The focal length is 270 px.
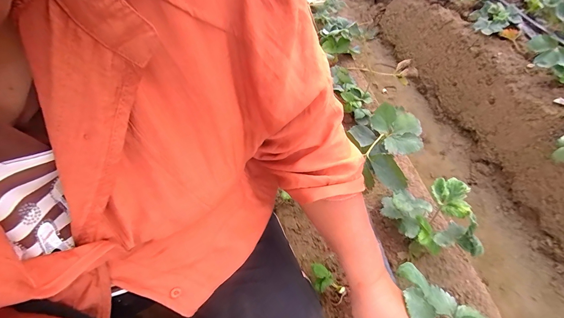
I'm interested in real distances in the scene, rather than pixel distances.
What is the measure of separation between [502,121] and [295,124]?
2.872ft

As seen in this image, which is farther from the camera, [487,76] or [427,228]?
[487,76]

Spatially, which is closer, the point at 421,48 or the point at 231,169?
the point at 231,169

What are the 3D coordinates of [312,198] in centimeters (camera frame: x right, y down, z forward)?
(3.4, 4.4, 30.4)

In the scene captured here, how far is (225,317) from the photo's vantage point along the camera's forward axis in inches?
12.60

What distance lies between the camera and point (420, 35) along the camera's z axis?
113.7cm

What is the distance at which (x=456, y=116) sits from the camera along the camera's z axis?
37.65 inches

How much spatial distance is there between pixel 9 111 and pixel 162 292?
227mm

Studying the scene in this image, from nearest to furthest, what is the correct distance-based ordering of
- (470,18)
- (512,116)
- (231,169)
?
1. (231,169)
2. (512,116)
3. (470,18)

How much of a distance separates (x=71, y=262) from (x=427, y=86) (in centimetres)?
119.5

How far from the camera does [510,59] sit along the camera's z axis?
85.7cm

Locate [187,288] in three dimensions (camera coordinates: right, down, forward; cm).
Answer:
(-10.8, 14.8, 31.1)

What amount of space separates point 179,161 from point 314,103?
126 millimetres

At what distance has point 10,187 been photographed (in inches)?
6.06

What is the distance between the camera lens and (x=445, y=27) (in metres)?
1.058

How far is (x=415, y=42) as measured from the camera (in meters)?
1.150

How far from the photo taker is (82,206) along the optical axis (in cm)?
17.4

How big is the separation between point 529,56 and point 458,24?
282 millimetres

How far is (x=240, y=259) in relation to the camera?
34.3cm

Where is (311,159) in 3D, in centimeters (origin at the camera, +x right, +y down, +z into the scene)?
(3.4, 0.1, 30.8)

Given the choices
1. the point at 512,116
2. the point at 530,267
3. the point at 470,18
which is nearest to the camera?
the point at 530,267

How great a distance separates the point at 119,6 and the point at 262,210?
0.282 metres

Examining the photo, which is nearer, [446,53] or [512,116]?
[512,116]
